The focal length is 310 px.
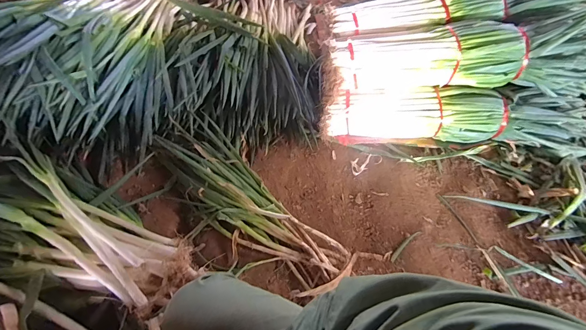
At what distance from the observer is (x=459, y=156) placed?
123.3cm

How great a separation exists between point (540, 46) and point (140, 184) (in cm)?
148.1

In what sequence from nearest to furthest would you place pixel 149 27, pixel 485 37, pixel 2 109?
pixel 2 109
pixel 485 37
pixel 149 27

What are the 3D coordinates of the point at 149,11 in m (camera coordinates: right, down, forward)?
(-0.650, -0.694, 1.382)

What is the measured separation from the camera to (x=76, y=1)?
124.8 cm

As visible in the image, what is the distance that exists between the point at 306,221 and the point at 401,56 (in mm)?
691

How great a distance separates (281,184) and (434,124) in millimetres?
634

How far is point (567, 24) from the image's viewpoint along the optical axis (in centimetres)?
104.4

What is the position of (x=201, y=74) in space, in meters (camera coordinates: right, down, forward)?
(-0.363, -0.360, 1.216)

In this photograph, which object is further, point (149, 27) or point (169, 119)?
point (149, 27)

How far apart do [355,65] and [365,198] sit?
1.622 ft

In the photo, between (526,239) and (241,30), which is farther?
(241,30)

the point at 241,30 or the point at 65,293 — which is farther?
the point at 241,30

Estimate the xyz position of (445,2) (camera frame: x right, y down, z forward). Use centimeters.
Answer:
(59.0, -62.9, 118.3)

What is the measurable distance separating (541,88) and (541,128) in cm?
15.7

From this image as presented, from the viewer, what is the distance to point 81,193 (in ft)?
3.308

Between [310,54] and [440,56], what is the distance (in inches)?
25.11

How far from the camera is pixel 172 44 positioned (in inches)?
52.10

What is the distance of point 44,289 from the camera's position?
2.661ft

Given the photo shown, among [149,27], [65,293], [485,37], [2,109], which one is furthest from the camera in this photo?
[149,27]

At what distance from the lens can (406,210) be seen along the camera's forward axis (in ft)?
3.597

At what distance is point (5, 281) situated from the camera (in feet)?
2.635

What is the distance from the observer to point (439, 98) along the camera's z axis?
1165 millimetres
